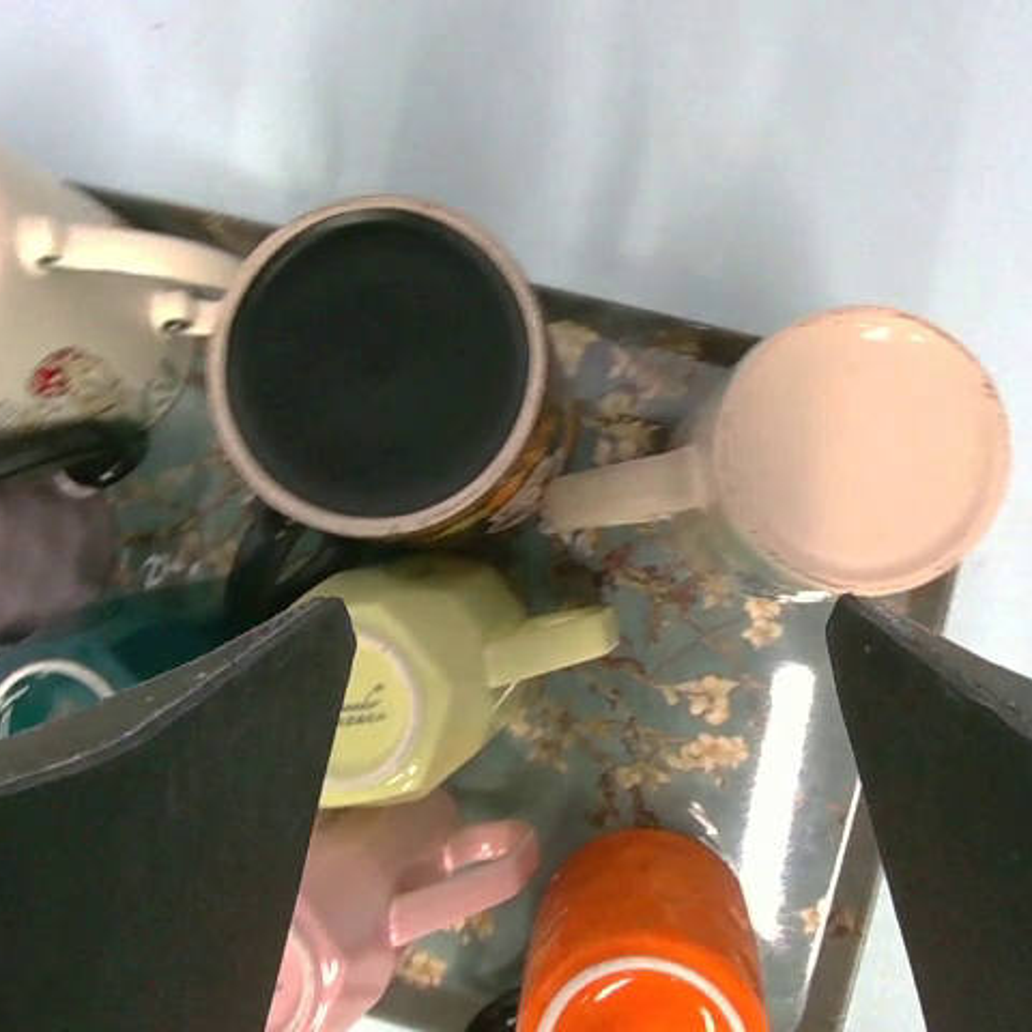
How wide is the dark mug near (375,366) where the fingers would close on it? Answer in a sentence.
To grasp the dark mug near (375,366), the gripper must open about 10.3 centimetres.

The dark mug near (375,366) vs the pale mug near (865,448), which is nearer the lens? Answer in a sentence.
Of the pale mug near (865,448) and the dark mug near (375,366), the one nearer the lens is the pale mug.

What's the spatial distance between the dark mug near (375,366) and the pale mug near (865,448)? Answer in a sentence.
Measured in 3D, the distance from the dark mug near (375,366) to the pale mug near (865,448) is 14.0 centimetres.

